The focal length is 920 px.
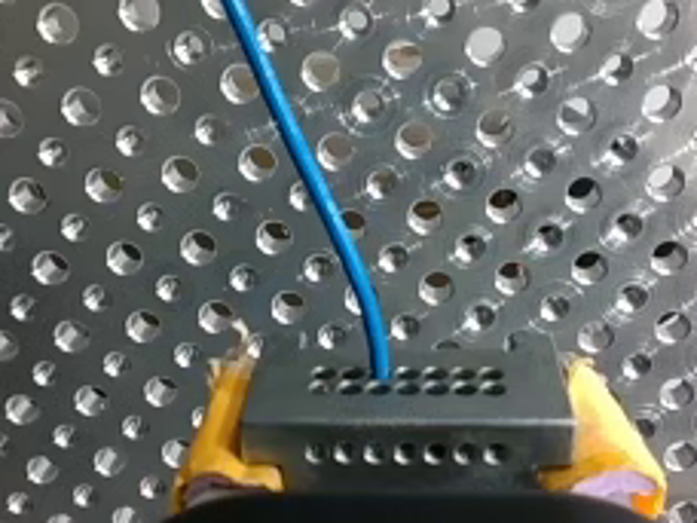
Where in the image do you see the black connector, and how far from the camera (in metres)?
(405, 414), 0.120 metres

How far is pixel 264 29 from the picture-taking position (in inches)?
8.73

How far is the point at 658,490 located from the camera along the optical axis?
0.394 feet

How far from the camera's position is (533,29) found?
0.710 ft

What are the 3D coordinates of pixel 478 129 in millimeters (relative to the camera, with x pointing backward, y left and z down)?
(-227, -32, -33)

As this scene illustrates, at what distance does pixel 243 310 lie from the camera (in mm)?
248

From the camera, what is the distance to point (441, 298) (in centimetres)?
24.5

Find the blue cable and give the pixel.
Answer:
(276, 108)

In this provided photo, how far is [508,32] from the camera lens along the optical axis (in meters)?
0.217

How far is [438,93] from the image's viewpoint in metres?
0.225

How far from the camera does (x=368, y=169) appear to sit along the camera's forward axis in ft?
0.761

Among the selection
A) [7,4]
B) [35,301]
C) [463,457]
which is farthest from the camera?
[35,301]

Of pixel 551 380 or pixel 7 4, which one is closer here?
pixel 551 380

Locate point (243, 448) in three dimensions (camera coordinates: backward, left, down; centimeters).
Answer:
(-12.3, 1.4, 2.5)

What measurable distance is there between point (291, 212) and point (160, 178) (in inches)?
1.35

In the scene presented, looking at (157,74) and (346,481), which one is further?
(157,74)

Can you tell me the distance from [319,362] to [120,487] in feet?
0.524

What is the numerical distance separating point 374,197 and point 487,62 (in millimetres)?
44

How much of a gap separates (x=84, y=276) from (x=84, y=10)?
69 millimetres
